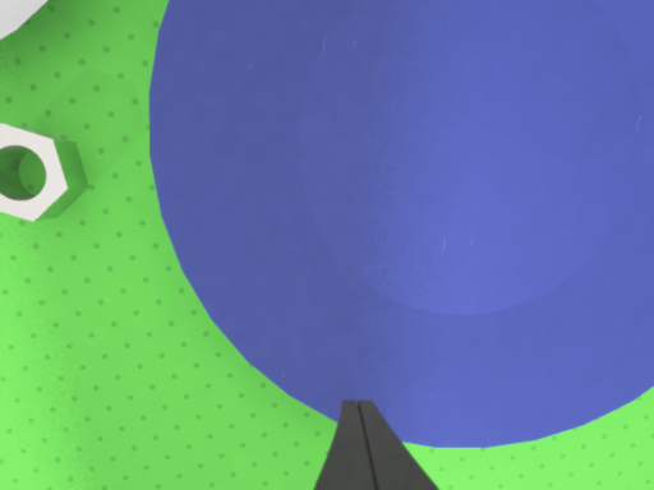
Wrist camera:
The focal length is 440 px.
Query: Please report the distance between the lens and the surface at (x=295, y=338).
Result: around 0.180m
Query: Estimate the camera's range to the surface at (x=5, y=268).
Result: around 0.185m
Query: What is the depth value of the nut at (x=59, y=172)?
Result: around 0.164m
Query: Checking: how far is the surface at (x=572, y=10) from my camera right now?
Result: around 0.176m
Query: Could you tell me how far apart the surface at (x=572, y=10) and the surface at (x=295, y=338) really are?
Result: around 0.174m
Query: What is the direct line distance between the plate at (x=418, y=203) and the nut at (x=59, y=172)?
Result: around 0.141m
